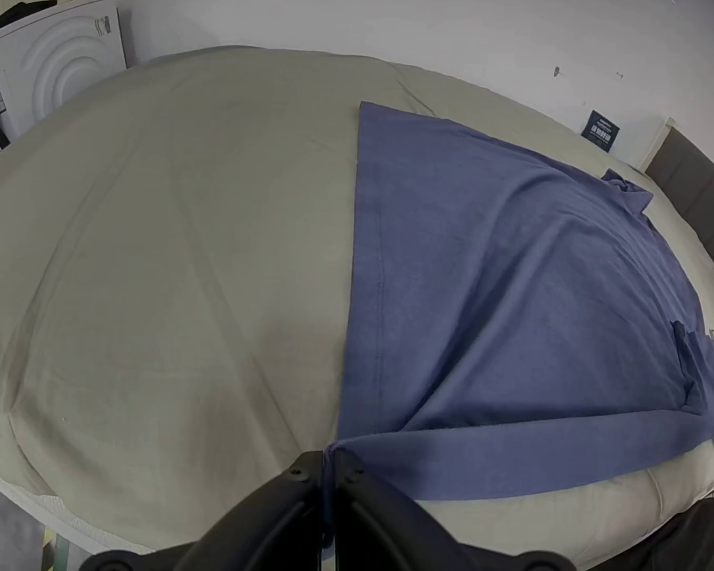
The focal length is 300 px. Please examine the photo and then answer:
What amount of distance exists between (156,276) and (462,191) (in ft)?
0.958

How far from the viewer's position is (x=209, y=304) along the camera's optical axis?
180 millimetres

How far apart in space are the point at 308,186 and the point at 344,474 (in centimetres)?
24.0

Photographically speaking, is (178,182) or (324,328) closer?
(324,328)

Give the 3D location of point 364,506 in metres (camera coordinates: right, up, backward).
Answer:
(0.003, -0.058, -0.064)

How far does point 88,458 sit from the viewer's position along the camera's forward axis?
0.354 ft

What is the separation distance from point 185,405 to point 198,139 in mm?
305

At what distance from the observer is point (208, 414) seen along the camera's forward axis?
0.466ft

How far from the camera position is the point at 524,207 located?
29.0cm

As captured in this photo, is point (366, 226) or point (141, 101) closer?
point (366, 226)

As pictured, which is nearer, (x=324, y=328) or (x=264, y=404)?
(x=264, y=404)

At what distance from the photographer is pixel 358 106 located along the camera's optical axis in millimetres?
406

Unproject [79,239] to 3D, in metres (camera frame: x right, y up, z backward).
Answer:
(-0.253, 0.054, -0.195)

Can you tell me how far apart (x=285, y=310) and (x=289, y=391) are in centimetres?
5.3

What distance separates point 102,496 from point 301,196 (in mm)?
270

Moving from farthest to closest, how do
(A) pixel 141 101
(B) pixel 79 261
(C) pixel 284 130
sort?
1. (A) pixel 141 101
2. (C) pixel 284 130
3. (B) pixel 79 261

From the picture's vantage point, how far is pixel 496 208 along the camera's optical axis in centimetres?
27.7

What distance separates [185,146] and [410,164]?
0.255 metres

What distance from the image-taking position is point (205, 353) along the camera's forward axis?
6.34 inches

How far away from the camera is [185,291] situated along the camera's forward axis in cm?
18.3

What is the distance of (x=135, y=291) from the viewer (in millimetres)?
176

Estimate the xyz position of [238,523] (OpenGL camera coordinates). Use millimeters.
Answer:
(-28, -57, -52)

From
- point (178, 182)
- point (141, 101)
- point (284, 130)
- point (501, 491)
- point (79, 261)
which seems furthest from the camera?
point (141, 101)
